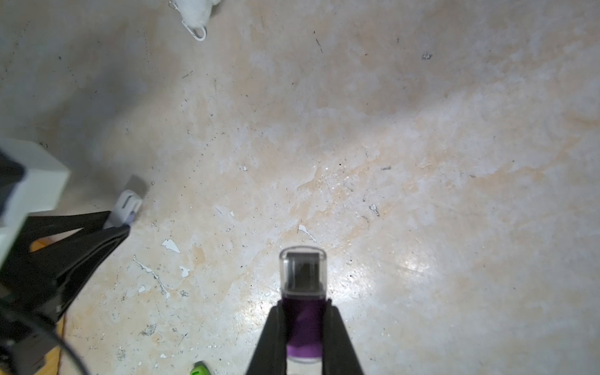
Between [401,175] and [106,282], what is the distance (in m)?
0.332

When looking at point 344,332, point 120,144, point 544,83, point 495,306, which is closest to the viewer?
point 344,332

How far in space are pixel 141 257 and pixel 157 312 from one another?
0.061 m

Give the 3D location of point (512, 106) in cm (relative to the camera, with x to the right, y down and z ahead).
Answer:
(16.2, -5.8, 18.0)

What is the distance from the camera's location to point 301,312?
3.00 inches

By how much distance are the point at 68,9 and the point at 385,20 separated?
30.2cm

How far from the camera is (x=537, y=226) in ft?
0.616

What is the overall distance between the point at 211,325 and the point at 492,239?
0.276 m

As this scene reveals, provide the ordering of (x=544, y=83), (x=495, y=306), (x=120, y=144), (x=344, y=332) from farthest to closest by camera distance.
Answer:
(x=120, y=144) > (x=495, y=306) > (x=544, y=83) > (x=344, y=332)

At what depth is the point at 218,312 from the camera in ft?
0.800

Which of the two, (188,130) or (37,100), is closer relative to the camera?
(188,130)

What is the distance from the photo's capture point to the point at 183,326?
25.3cm

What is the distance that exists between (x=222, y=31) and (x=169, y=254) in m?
0.210

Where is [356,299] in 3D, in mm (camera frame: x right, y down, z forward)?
(52, 97, 218)

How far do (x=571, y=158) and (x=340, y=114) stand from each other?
0.575 feet

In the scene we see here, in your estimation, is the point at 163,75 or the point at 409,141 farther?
the point at 163,75

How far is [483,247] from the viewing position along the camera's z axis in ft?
0.643

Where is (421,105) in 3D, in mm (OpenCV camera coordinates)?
(98, -62, 190)

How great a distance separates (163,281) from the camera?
250 mm

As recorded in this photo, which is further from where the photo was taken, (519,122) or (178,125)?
(178,125)

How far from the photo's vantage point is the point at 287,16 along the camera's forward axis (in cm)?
19.7

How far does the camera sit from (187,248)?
0.240 m

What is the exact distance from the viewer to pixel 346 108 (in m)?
0.199
